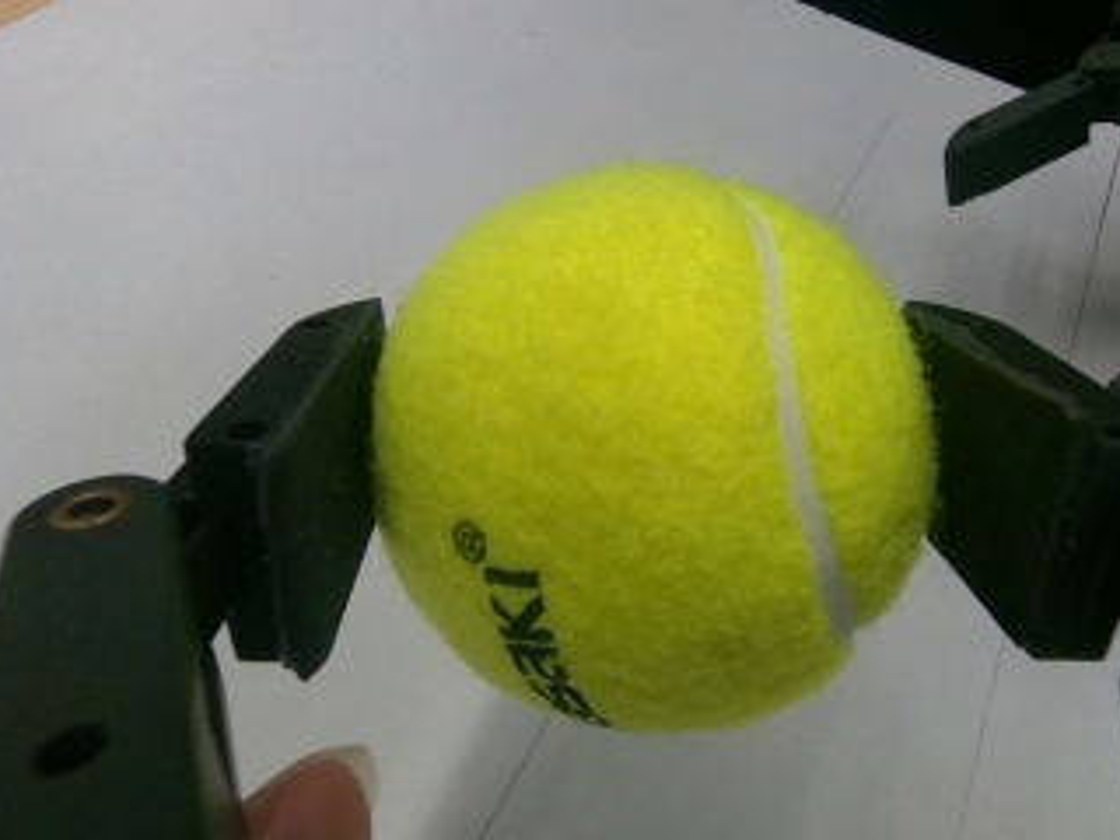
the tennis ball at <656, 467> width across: 6 centimetres
